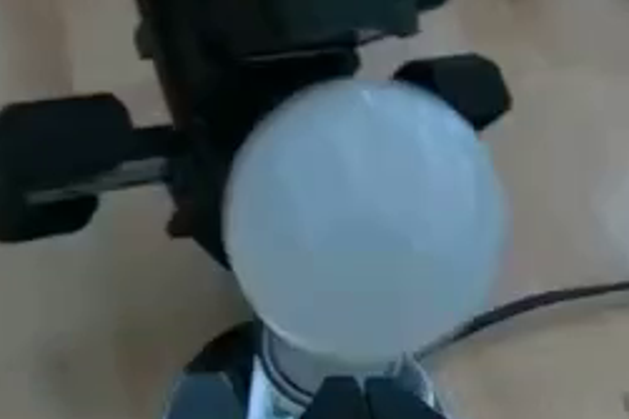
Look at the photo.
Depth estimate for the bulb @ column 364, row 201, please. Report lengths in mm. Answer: approx. 157 millimeters
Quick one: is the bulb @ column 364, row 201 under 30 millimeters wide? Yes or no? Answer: no
